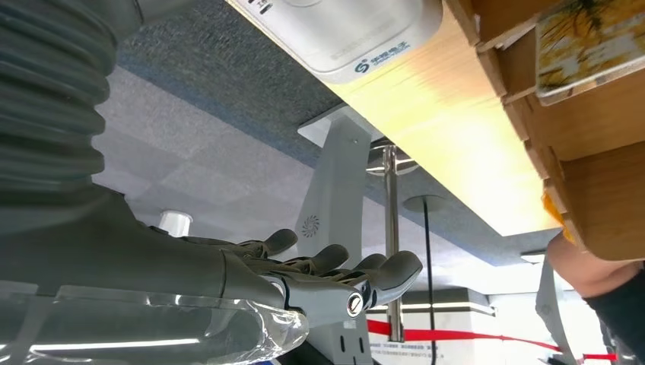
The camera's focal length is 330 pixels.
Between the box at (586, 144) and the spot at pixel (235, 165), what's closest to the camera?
The box at (586, 144), by the look of it.
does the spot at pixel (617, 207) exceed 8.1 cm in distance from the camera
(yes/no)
yes
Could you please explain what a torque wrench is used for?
A torque wrench is used to tighten bolts or nuts to a specific torque.
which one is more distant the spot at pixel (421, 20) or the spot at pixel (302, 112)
The spot at pixel (302, 112) is more distant.
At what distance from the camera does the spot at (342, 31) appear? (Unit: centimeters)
Roughly 18.6 cm.
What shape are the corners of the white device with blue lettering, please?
The white device has smoothly rounded corners.
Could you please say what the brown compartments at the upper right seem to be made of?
Wood
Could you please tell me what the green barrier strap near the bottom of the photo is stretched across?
The barrier strap there is actually red rather than green, and it stretches across the background area near a pale wall.
